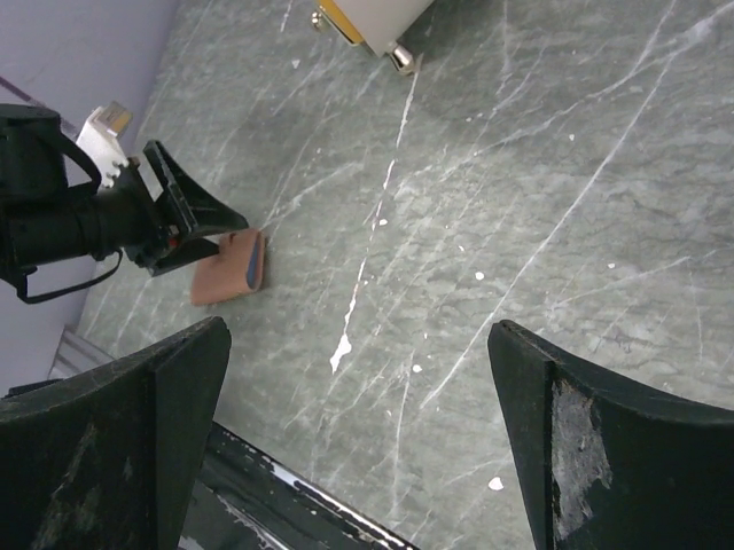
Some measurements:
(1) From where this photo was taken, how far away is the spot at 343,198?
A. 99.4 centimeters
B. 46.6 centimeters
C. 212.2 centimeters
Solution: B.
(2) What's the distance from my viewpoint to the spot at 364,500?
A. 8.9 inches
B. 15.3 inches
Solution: B.
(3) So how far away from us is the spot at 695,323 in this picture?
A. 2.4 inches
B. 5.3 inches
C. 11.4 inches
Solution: C.
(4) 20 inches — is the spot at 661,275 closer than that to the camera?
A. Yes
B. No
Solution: A.
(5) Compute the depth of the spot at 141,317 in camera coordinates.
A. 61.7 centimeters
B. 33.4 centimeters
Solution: A.
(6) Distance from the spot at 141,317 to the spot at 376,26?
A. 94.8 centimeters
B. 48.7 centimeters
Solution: B.
